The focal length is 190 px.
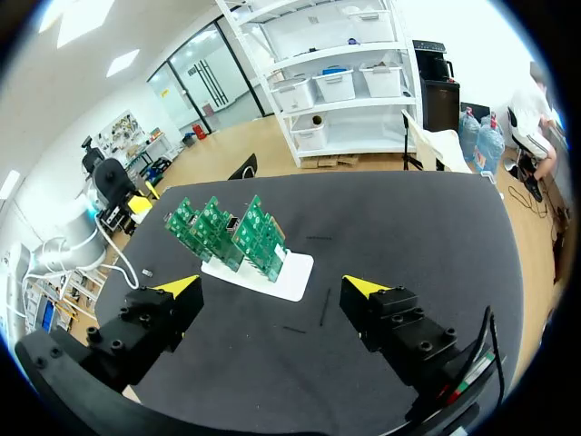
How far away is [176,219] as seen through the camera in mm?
281

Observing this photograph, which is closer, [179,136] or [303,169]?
[303,169]

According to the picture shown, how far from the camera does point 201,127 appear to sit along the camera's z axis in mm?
3942

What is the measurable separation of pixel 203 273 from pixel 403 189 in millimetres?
441

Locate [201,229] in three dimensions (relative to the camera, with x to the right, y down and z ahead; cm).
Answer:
(-10.3, 2.3, 24.1)

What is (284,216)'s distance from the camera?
1.293ft

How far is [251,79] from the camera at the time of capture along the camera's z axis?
281.3 centimetres

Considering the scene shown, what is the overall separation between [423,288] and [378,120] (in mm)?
1810

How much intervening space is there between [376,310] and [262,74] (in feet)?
5.12

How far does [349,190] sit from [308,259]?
170 mm

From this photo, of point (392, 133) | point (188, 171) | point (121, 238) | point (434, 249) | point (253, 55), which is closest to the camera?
point (434, 249)

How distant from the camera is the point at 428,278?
198 millimetres

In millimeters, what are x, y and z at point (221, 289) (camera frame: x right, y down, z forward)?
(-107, 145, 327)

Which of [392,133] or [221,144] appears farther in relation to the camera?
[221,144]

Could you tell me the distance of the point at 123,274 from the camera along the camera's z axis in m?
0.48

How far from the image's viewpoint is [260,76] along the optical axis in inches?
47.29

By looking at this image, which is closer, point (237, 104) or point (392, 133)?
point (392, 133)

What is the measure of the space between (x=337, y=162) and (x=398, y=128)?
70.3 centimetres

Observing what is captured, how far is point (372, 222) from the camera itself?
30.2cm

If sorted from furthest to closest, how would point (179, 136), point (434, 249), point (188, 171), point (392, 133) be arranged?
point (179, 136), point (188, 171), point (392, 133), point (434, 249)

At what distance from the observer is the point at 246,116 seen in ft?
11.40

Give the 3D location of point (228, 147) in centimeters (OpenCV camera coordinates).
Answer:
(-81.0, -104.2, 291.5)

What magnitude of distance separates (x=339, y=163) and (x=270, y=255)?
154.3 centimetres
